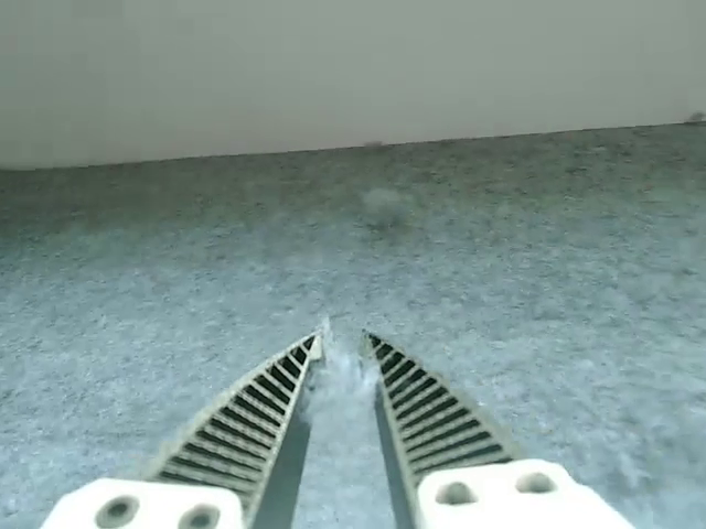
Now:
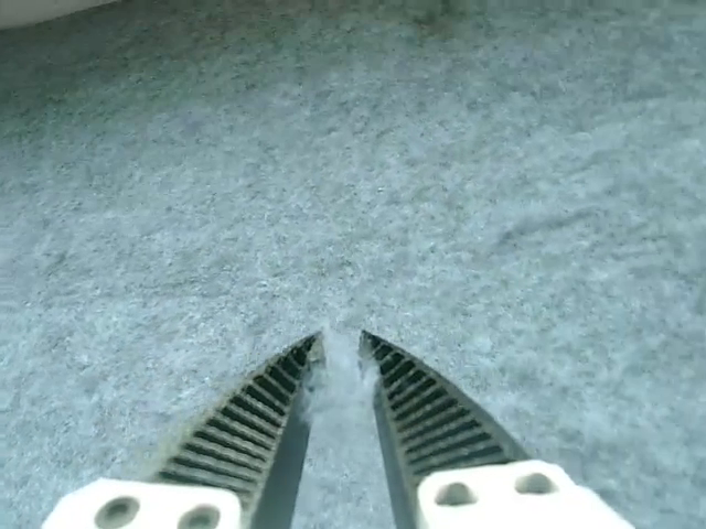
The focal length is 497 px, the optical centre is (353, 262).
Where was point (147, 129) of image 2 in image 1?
[117, 282]
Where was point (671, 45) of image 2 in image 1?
[570, 281]
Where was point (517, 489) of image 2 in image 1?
on the gripper
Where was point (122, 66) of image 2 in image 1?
[106, 223]
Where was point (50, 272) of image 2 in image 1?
out of view
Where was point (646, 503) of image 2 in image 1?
out of view
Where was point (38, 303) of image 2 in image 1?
out of view
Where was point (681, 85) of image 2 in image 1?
[577, 314]
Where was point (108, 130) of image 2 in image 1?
[78, 278]
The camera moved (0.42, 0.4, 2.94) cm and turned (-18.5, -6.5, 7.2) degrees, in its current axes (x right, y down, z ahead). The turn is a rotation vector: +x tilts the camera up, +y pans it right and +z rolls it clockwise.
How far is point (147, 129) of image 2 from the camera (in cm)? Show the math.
Same point in image 1: (117, 282)
Lens distortion: small
Without the rotation = (117, 282) rotated by (18.5, 6.5, -7.2) degrees = (171, 147)
Disparity in x = 171 - 147 = 24 px
Pixels from centre = 171 - 353 = -182 px
Depth = (focal length * move right - pixels from centre * move ahead) / disparity = (497 * 0.42 - (-182) * 2.94) / 24 = (208.74 - (-535.08)) / 24 = 743.82 / 24 = 31.0 cm
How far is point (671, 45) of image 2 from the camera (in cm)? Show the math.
Same point in image 1: (570, 281)
Lens distortion: small
Without the rotation = (570, 281) rotated by (18.5, 6.5, -7.2) degrees = (645, 78)
Disparity in y = 78 - 45 = 33 px
Pixels from centre = 78 - 262 = -184 px
Depth = (focal length * move down - pixels from centre * move ahead) / disparity = (497 * 0.4 - (-184) * 2.94) / 33 = (198.8 - (-540.96)) / 33 = 739.76 / 33 = 22.4 cm
